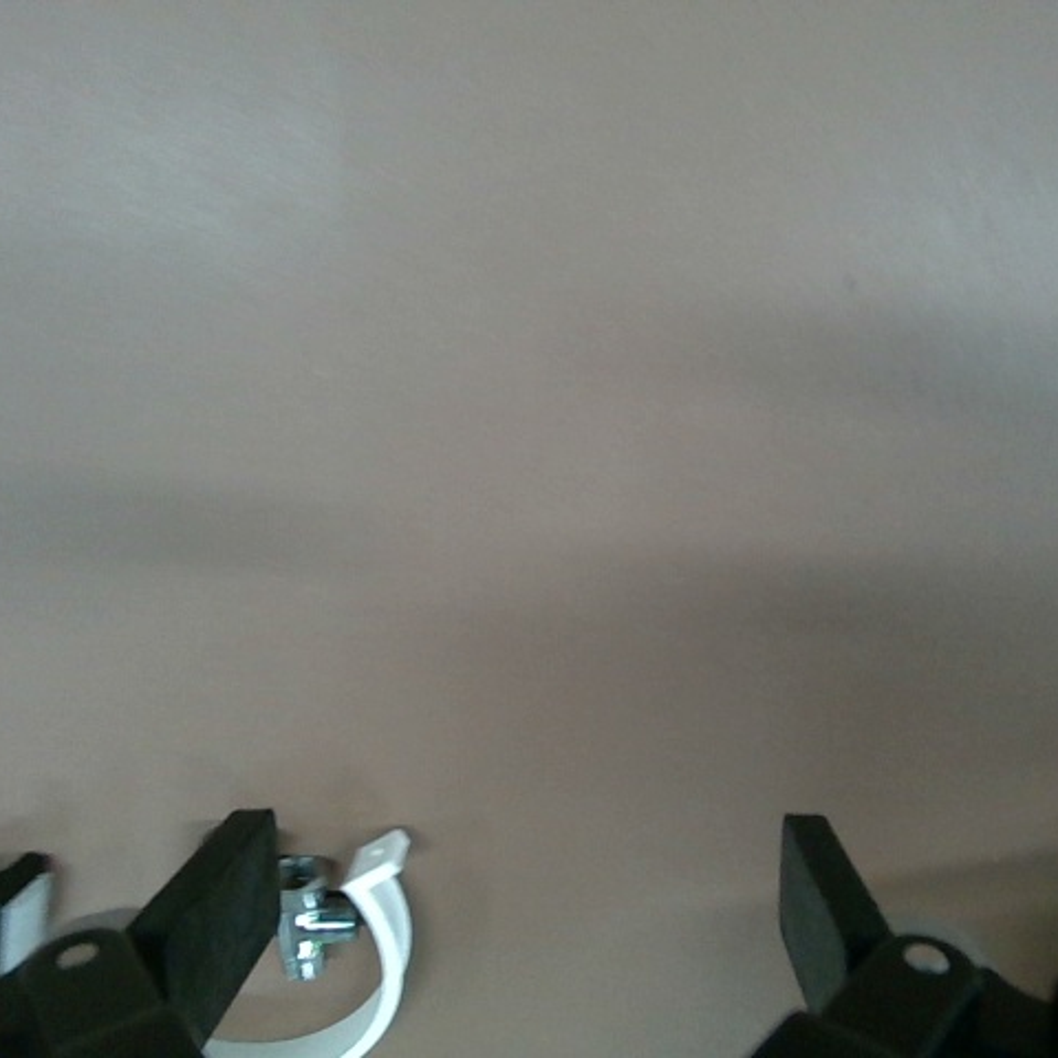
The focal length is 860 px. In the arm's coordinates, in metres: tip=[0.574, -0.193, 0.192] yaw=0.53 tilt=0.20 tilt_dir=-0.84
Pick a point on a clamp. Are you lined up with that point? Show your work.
Clamp: at (393, 942)
Where the gripper would land: (536, 552)
Gap right in the picture ≈ -0.071 m
Gap up in the picture ≈ -0.179 m
Picture right, in the arm's axes = (cos(yaw), sin(yaw)) = (cos(0.53), sin(0.53)) = (0.863, 0.506)
Picture up, in the arm's axes = (-sin(yaw), cos(yaw)) = (-0.506, 0.863)
Move = gap right × picture right + gap up × picture up = -0.071 × (0.863, 0.506) + (-0.179) × (-0.506, 0.863) = (0.029, -0.190) m
New position = tip + move = (0.574, -0.193) + (0.029, -0.190) = (0.603, -0.383) m
Distance to move = √(0.029² + (-0.190)²) = 0.192 m
Lined up (within 0.02 m)? 0.192 ≥ 0.02, so no
